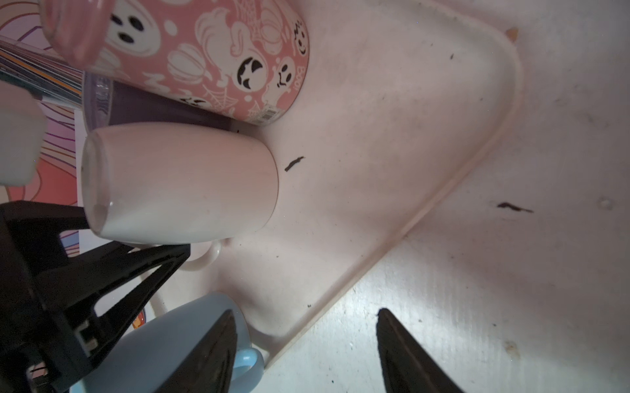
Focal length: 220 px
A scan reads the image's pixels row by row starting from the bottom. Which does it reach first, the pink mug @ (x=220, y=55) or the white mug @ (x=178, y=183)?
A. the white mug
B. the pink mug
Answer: A.
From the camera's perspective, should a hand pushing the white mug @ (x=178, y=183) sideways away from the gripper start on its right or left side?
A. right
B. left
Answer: A.
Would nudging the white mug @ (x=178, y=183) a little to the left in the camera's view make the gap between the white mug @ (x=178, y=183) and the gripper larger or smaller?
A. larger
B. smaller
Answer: A.
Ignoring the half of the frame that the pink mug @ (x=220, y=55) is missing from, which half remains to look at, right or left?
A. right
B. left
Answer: B.
